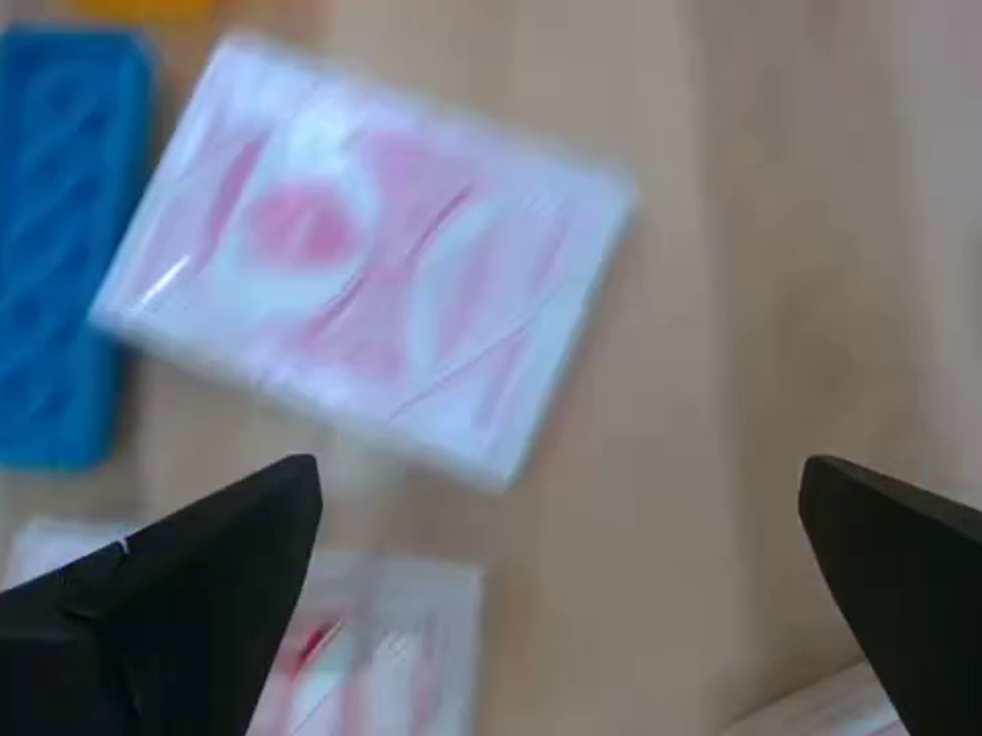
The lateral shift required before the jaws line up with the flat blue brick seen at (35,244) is 11 cm left.
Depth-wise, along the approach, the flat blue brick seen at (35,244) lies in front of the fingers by 5 cm.
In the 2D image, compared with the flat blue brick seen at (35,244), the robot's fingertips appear lower.
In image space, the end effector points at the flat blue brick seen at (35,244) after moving up.
